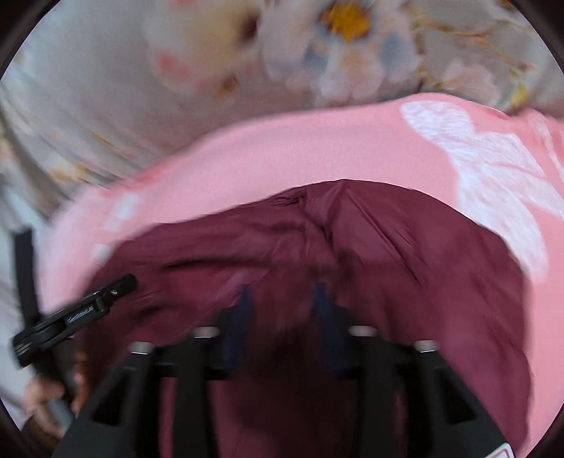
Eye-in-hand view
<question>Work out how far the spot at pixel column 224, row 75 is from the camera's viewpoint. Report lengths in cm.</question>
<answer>Estimated at 23 cm.</answer>
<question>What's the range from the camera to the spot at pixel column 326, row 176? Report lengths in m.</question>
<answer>I'd estimate 0.18 m.</answer>
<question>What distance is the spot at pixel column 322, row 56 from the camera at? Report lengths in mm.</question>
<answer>That's 214 mm.</answer>
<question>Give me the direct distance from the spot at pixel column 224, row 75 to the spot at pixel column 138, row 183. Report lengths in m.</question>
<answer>I'd say 0.24 m.</answer>
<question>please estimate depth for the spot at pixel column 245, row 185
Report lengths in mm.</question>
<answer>The spot at pixel column 245, row 185 sits about 203 mm away.</answer>
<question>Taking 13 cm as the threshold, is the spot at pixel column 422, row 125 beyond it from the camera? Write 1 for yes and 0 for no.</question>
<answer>1</answer>
